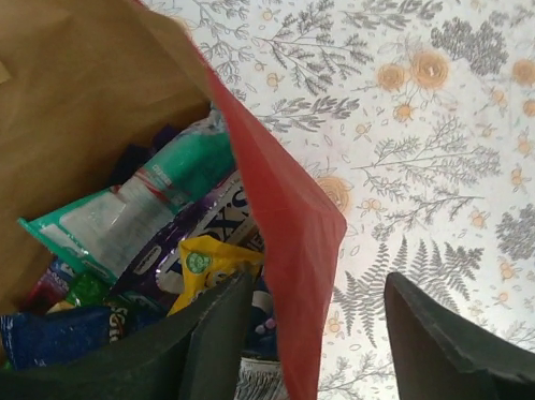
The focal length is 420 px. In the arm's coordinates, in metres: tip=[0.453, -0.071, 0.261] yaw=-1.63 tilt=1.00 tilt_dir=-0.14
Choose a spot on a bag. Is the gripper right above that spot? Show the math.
Bag: at (86, 71)
Spot straight below the gripper: (313, 279)
Error right in the image ≈ -0.120 m
Error up in the image ≈ 0.114 m
Image right, in the arm's axes = (cos(yaw), sin(yaw)) = (cos(-1.63), sin(-1.63)) = (-0.059, -0.998)
Image up, in the arm's axes = (-sin(yaw), cos(yaw)) = (0.998, -0.059)
Move = error right × image right + error up × image up = -0.120 × (-0.059, -0.998) + 0.114 × (0.998, -0.059) = (0.121, 0.113) m
New position = tip + move = (0.453, -0.071) + (0.121, 0.113) = (0.574, 0.042) m
Length of the move = √(0.121² + 0.113²) = 0.166 m
Lined up (within 0.02 m)? 0.166 ≥ 0.02, so no
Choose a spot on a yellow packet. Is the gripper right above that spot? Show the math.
Yellow packet: at (208, 258)
Spot straight below the gripper: (313, 279)
Error right in the image ≈ -0.055 m
Error up in the image ≈ 0.012 m
Image right, in the arm's axes = (cos(yaw), sin(yaw)) = (cos(-1.63), sin(-1.63)) = (-0.059, -0.998)
Image up, in the arm's axes = (-sin(yaw), cos(yaw)) = (0.998, -0.059)
Move = error right × image right + error up × image up = -0.055 × (-0.059, -0.998) + 0.012 × (0.998, -0.059) = (0.015, 0.054) m
New position = tip + move = (0.453, -0.071) + (0.015, 0.054) = (0.468, -0.017) m
Length of the move = √(0.015² + 0.054²) = 0.056 m
Lined up (within 0.02 m)? 0.056 ≥ 0.02, so no
